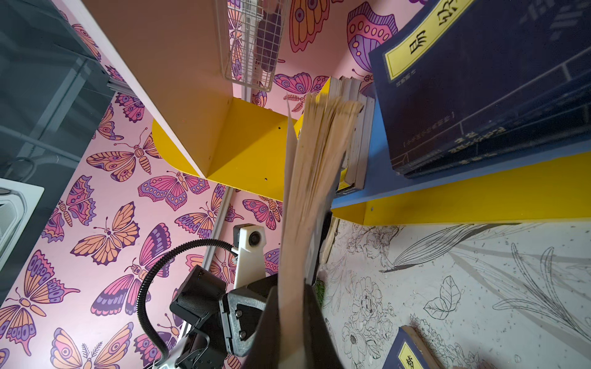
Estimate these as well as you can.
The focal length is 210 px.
whether the point at column 266, row 110 is farther from the viewer than the point at column 494, row 172
Yes or no?
yes
Give the depth of the point at column 195, row 101 relative to the camera.
10.9 inches
How far away from the viewer does the point at column 71, row 194 sit?
29.2 inches
Which is nearest the camera out of the point at column 375, row 320 and the point at column 215, row 298?
the point at column 215, row 298
So how far away from us is the point at column 400, row 253 in this picture?
15.3 inches
